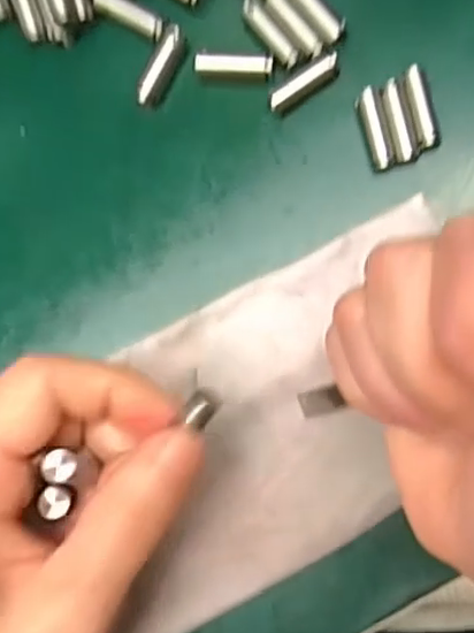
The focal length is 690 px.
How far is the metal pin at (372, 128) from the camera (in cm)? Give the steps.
Edge pixels: (365, 88), (383, 171)
Real span: about 2.7 cm
Span in pixels = sqrt((383 - 365)^2 + (171 - 88)^2) = 85 px
Depth = focal length * real span / span in pixels = 690 * 2.7 / 85 = 21.9 cm
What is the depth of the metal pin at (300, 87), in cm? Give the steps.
Edge pixels: (269, 108), (337, 59)
Real span: about 2.7 cm
Span in pixels = sqrt((337 - 269)^2 + (108 - 59)^2) = 84 px
Depth = focal length * real span / span in pixels = 690 * 2.7 / 84 = 22.2 cm
